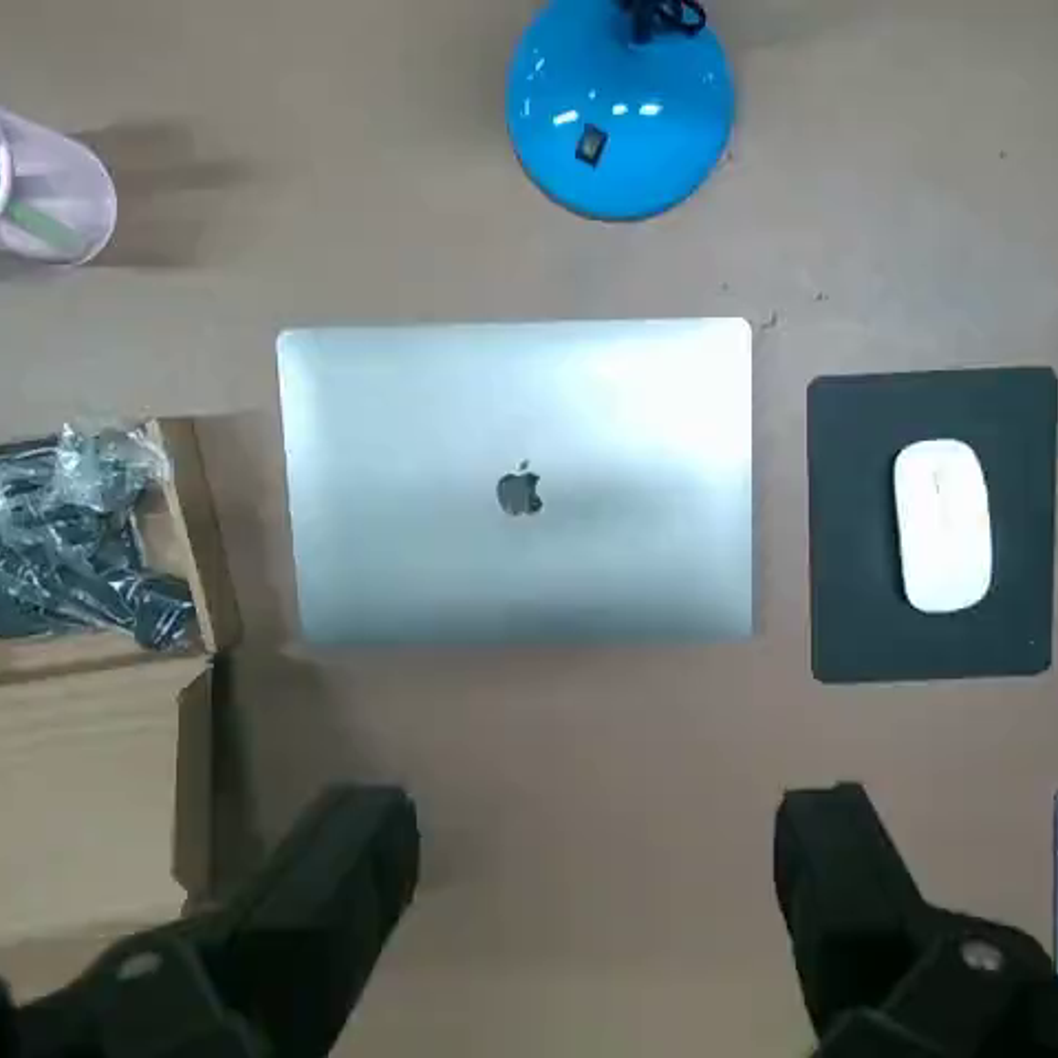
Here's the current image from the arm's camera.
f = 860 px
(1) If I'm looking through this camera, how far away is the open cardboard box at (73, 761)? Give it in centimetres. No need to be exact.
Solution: 54 centimetres or so.
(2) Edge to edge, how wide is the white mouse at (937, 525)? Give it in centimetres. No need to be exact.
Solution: roughly 6 centimetres
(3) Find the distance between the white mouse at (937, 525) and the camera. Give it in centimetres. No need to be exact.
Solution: Its depth is about 54 centimetres.
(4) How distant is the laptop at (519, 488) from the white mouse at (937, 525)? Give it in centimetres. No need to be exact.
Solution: approx 27 centimetres
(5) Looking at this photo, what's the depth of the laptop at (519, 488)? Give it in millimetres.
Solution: 563 millimetres, roughly.
